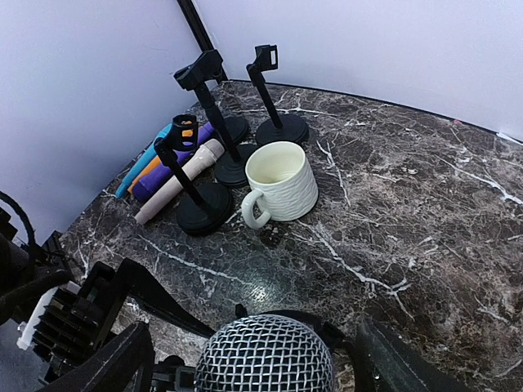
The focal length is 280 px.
1. Taking error as where the robot ended minus where it should be, in image x increasing rightward: if it should be at the beige microphone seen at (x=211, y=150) but ended at the white mug, is the error negative or positive?
(a) positive
(b) negative
a
2. Which edge should a side-to-side scan start from, right or left, if the white mug is meant to come after the beige microphone?
(a) left
(b) right
a
